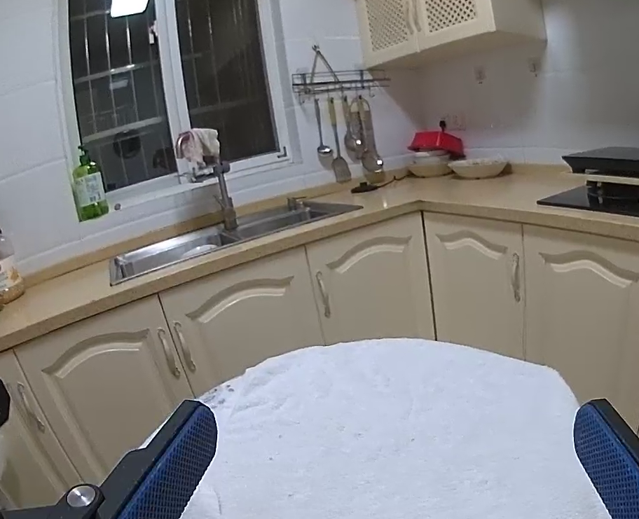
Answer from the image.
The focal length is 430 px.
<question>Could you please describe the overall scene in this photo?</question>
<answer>This is a kitchen with cream cabinets and a beige countertop running around a corner, with a metal sink beneath a barred window. Utensils hang from a wall rack, and some bowls sit on the counter near the corner. In the foreground, two blue-padded gripper fingers frame a surface covered in white fabric.</answer>
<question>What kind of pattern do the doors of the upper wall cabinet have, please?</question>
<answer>A criss-cross lattice pattern</answer>
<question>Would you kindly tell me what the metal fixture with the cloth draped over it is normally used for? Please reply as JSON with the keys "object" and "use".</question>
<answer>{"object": "faucet", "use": "supplying water to the sink"}</answer>
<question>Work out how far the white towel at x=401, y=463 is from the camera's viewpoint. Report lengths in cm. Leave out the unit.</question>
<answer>41.6</answer>
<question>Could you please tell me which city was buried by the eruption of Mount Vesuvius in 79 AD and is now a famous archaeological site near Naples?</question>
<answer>The city was Pompeii.</answer>
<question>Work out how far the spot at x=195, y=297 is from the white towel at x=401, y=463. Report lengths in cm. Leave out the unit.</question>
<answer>78.7</answer>
